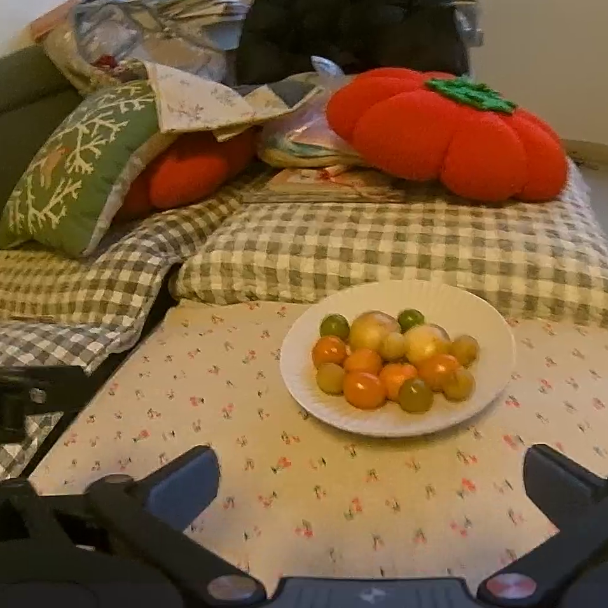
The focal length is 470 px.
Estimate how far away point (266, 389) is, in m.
0.46
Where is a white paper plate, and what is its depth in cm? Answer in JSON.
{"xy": [450, 307], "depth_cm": 48.3}
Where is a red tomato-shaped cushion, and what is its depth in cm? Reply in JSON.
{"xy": [418, 126], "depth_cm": 55.9}
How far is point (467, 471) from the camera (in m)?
0.36
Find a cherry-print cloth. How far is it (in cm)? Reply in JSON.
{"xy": [312, 500], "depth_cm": 35.7}
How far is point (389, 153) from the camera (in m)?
0.58
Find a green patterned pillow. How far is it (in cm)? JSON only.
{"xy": [65, 201], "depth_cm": 54.7}
